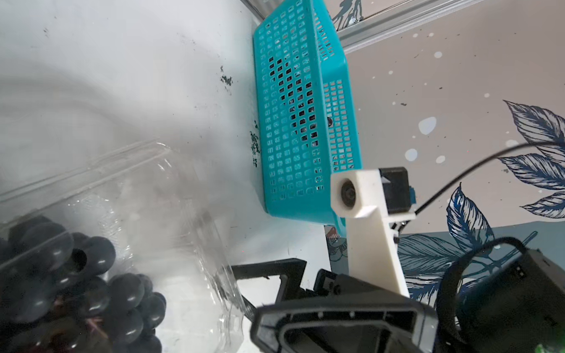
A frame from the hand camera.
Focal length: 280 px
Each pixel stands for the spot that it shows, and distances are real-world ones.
From pixel (287, 228) to pixel (521, 86) it is 18.9in.
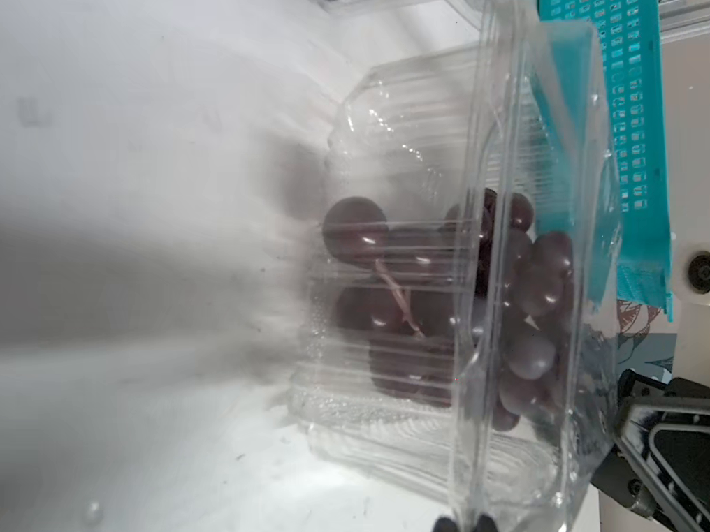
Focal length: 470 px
From pixel (234, 258) to pixel (3, 67) it is 2.1in.
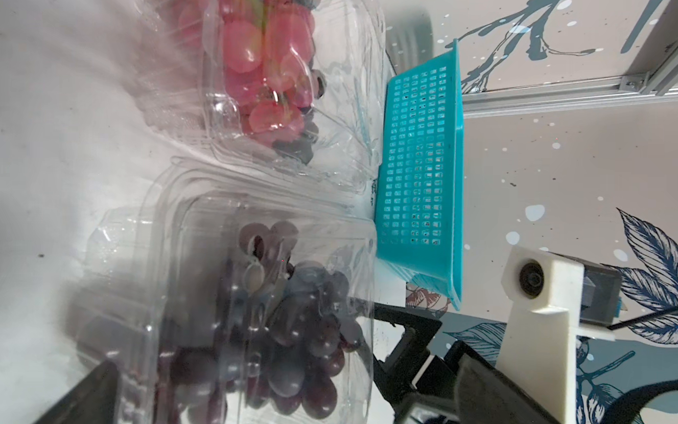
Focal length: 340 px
From pixel (416, 363) to pixel (74, 100) it is 10.3in.
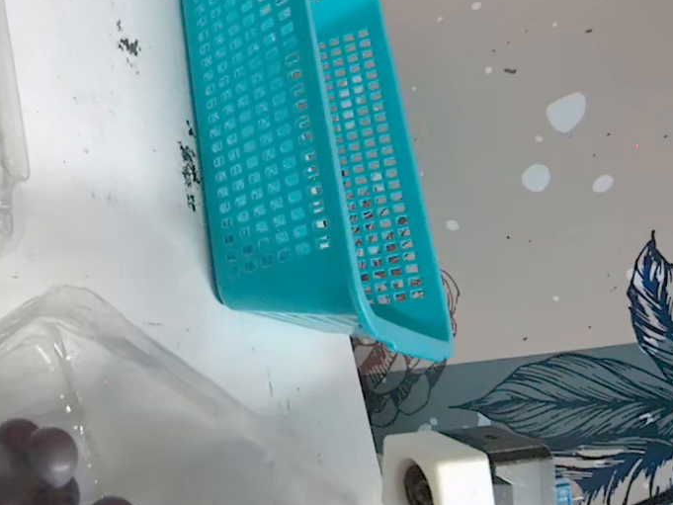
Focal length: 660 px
From pixel (69, 179) to pixel (589, 470) it is 22.1in.
